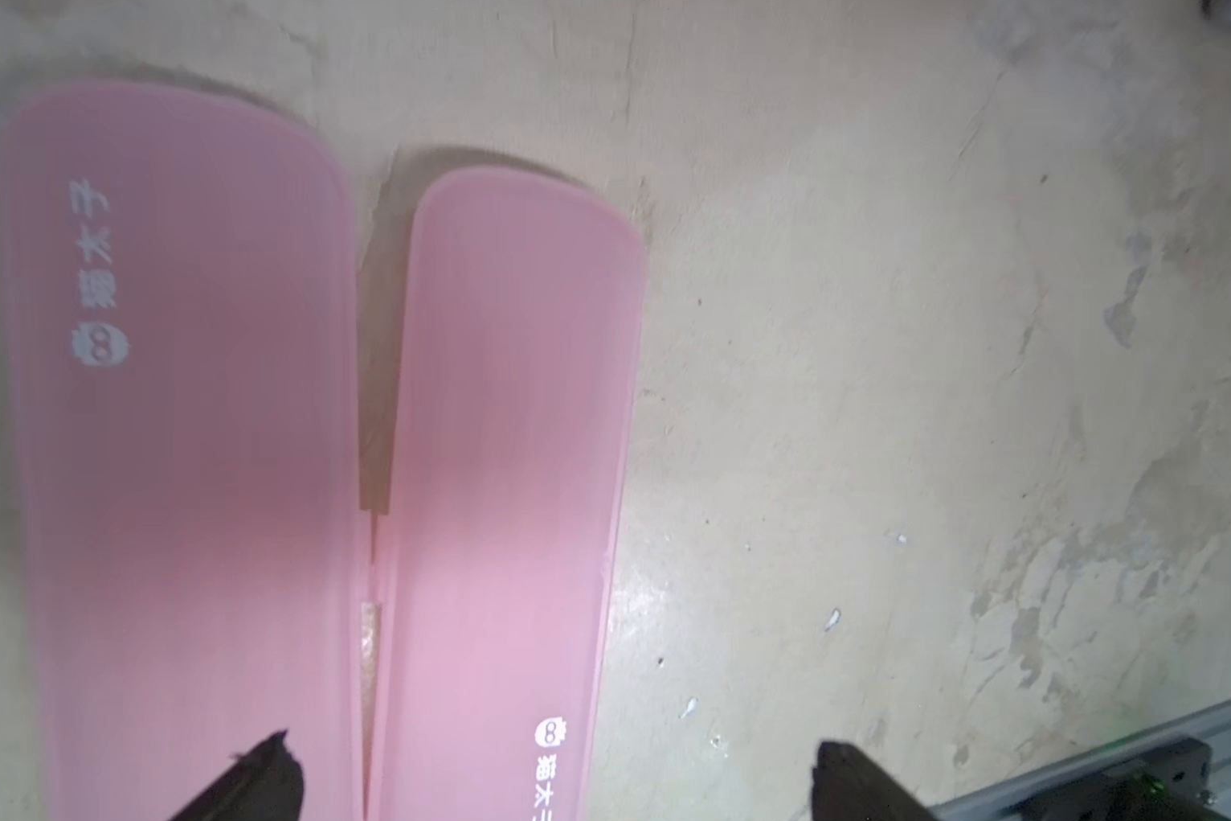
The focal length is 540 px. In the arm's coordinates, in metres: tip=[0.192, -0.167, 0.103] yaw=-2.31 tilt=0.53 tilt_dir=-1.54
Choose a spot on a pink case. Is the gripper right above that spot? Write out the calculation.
Pink case: pixel (497, 531)
Where the gripper would land: (471, 614)
Offset right in the picture ≈ 0.009 m
Offset up in the picture ≈ 0.023 m
Picture right, in the arm's axes = (cos(yaw), sin(yaw)) = (cos(-2.31), sin(-2.31)) = (-0.674, -0.739)
Picture up, in the arm's axes = (-sin(yaw), cos(yaw)) = (0.739, -0.674)
Move = offset right · picture right + offset up · picture up = 0.009 · (-0.674, -0.739) + 0.023 · (0.739, -0.674) = (0.011, -0.022) m
Target = tip + move = (0.192, -0.167) + (0.011, -0.022) = (0.203, -0.189) m
Distance to move = √(0.011² + (-0.022)²) = 0.025 m
Lined up (within 0.02 m)? 0.025 ≥ 0.02, so no
